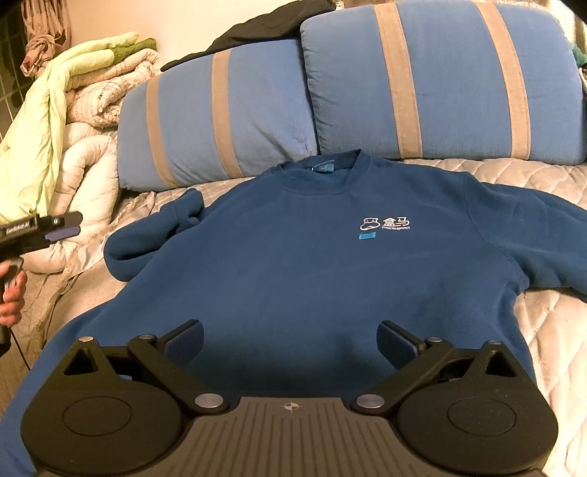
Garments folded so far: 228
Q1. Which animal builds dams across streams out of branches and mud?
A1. The beaver

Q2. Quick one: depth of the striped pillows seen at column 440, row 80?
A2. 332 millimetres

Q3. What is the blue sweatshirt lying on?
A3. The blue sweatshirt is lying on a quilted, cream-coloured cover.

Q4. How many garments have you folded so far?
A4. I have folded 228 garments so far.

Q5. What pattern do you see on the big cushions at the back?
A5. Wide tan stripes on blue

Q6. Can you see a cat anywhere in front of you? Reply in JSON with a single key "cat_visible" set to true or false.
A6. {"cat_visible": false}

